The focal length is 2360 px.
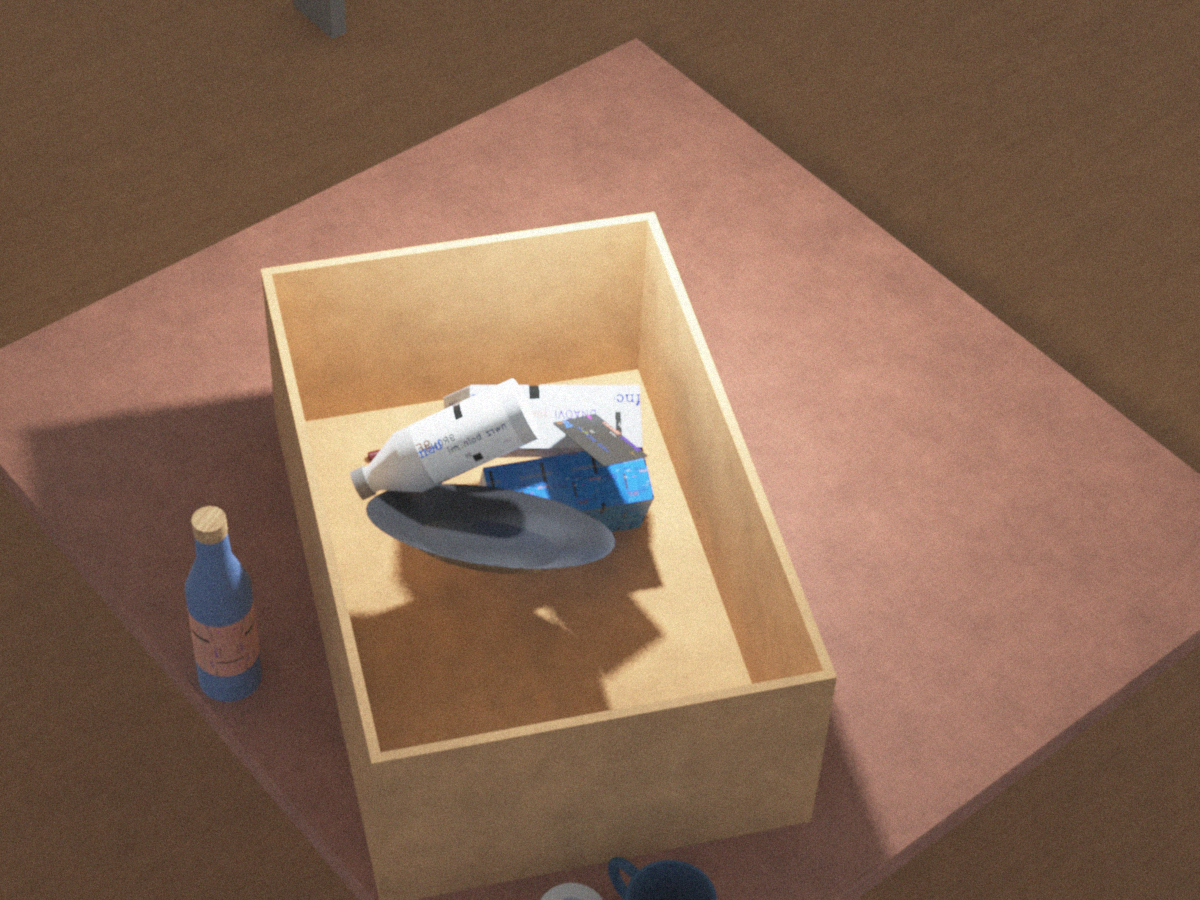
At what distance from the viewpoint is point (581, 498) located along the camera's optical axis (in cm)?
229.2

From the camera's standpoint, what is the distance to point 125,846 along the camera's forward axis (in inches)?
118.40

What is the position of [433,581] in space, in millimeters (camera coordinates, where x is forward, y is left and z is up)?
(2333, 165, -130)

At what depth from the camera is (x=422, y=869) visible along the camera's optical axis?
6.756 feet

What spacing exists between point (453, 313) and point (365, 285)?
0.106 m

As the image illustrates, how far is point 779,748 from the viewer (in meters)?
2.059

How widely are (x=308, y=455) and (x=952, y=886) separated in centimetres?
124.9

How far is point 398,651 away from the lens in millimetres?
2273

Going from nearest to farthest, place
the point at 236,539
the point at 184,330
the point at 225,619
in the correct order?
the point at 225,619 → the point at 236,539 → the point at 184,330

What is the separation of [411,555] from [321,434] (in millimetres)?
191

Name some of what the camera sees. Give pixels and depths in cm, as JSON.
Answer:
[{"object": "card", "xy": [600, 439], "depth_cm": 225.7}, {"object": "bottle", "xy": [221, 613], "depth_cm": 213.1}]

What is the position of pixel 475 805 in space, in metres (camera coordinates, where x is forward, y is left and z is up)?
(2.006, 0.106, -0.303)

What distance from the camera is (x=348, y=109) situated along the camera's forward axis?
4003mm

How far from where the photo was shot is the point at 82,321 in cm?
256.5

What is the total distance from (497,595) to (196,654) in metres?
0.307

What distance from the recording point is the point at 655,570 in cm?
235.2

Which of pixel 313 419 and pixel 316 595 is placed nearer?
pixel 316 595

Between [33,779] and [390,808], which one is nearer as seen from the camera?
[390,808]
